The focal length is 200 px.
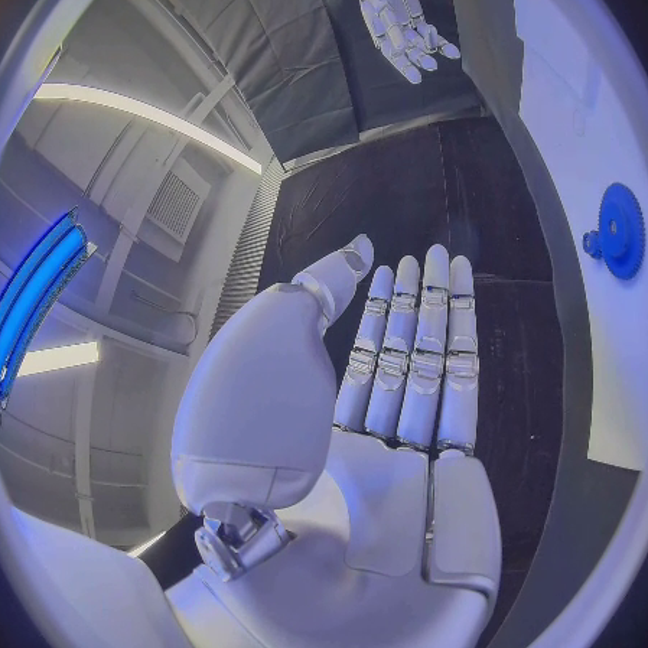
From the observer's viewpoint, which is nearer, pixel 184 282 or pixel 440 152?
pixel 440 152

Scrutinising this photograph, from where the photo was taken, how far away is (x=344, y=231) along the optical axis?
0.868 metres

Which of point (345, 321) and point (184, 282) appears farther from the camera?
point (184, 282)

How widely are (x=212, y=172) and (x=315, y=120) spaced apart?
1.374 m

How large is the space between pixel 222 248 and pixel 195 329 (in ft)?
1.930

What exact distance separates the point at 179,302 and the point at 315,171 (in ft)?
4.858

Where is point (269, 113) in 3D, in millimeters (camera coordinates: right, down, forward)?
(-338, -1030, 909)

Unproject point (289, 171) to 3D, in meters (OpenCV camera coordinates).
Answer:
(-0.260, -0.914, 1.285)

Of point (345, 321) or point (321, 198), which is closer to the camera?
point (345, 321)

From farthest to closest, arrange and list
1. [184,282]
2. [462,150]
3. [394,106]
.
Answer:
1. [184,282]
2. [394,106]
3. [462,150]

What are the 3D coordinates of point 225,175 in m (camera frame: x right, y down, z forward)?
(-1.098, -1.322, 1.794)

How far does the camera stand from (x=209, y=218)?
165.3cm

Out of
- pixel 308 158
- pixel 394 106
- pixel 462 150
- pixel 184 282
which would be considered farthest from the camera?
pixel 184 282

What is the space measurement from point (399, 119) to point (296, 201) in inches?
28.88

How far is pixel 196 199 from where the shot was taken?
152.0cm

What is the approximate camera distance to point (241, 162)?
53.09 inches

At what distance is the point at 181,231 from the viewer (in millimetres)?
1442

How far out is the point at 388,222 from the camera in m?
0.766

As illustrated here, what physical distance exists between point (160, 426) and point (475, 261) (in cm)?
215.3

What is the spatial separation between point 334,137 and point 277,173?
561 millimetres

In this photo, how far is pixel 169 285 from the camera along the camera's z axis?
145.0 cm

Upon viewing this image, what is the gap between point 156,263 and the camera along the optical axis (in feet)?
4.380

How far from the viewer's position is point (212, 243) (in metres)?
1.607
